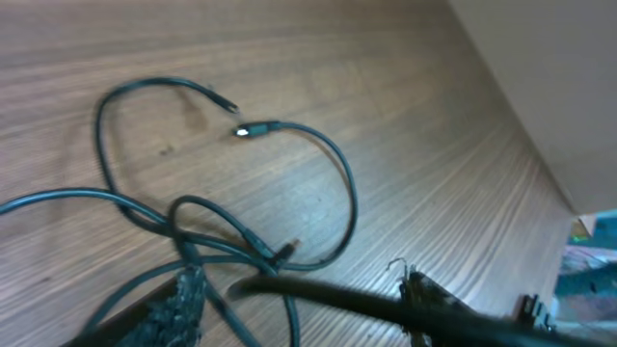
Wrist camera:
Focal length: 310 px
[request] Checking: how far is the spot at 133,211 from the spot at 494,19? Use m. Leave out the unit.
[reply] 0.817
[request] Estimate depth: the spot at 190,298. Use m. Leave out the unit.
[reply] 0.084
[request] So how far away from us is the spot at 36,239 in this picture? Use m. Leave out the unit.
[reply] 0.194
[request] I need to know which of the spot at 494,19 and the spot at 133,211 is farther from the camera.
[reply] spot at 494,19
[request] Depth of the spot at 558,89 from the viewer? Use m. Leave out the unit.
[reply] 0.668
